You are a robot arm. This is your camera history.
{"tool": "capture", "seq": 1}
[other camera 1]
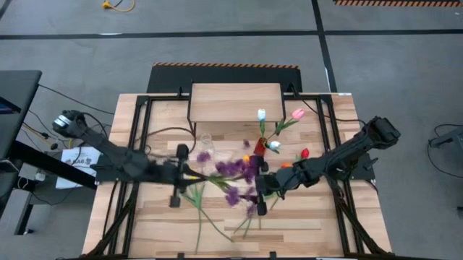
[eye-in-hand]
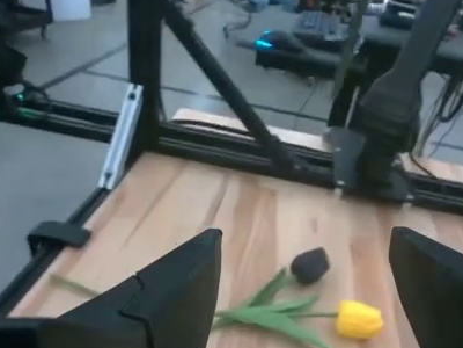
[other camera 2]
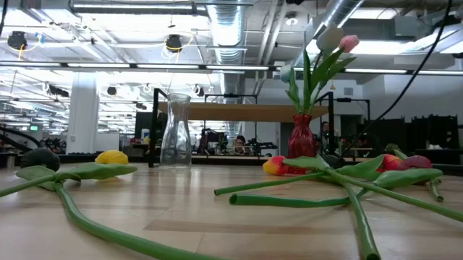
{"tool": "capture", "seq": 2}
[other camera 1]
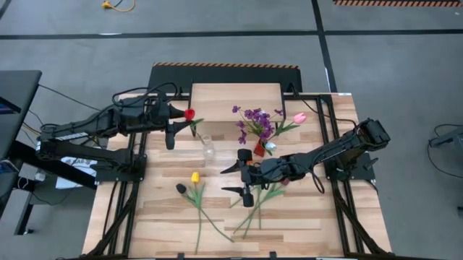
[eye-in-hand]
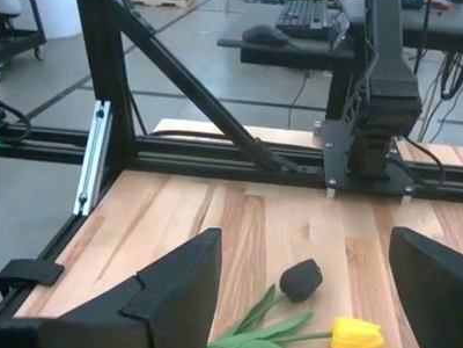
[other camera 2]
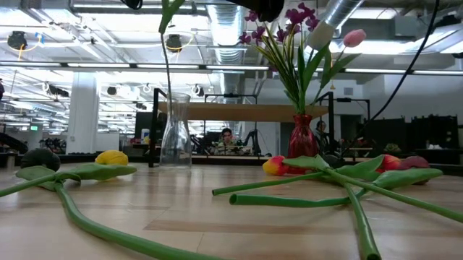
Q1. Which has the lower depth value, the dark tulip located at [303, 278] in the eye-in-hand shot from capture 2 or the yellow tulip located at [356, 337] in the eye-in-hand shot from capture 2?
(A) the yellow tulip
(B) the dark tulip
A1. (A) the yellow tulip

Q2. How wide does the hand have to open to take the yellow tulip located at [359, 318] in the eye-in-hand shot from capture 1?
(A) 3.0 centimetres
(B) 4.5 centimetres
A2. (B) 4.5 centimetres

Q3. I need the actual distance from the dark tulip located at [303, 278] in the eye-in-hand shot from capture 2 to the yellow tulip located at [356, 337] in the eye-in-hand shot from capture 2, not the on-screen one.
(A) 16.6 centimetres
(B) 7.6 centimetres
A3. (B) 7.6 centimetres

